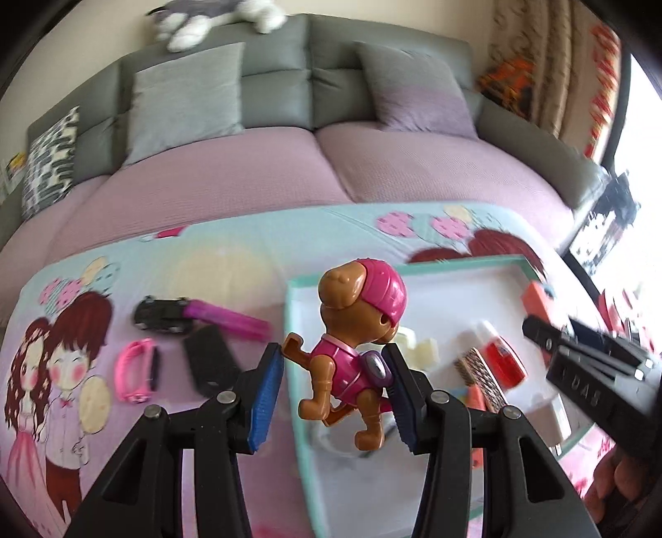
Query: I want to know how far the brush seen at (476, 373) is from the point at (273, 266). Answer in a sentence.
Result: The distance from the brush seen at (476, 373) to the point at (273, 266) is 0.230 m.
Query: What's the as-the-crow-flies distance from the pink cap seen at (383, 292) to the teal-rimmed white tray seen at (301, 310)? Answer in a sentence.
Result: As the crow flies, the pink cap seen at (383, 292) to the teal-rimmed white tray seen at (301, 310) is 0.147 m.
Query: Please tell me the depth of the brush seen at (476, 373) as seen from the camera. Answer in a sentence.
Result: The brush seen at (476, 373) is at a depth of 0.183 m.
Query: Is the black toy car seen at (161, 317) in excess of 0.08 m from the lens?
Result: Yep
